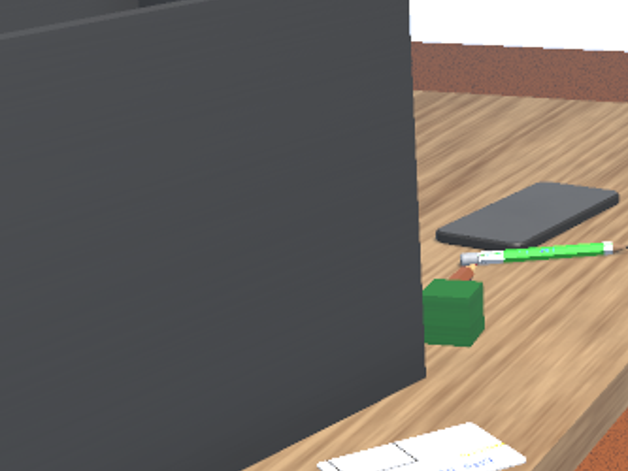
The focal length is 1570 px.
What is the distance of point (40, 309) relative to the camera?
2.118ft

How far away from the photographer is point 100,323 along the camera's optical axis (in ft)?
2.196

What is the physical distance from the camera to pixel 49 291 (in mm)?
648

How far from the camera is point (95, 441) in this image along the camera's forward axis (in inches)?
26.65

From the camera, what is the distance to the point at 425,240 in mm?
1081

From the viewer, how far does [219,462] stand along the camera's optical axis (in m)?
0.734

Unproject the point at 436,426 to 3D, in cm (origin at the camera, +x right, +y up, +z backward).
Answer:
(6.1, -9.5, -77.8)

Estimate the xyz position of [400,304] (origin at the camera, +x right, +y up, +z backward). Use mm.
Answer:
(45, -36, -815)

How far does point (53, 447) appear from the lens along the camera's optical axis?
2.168 ft

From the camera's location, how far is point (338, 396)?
2.591 feet
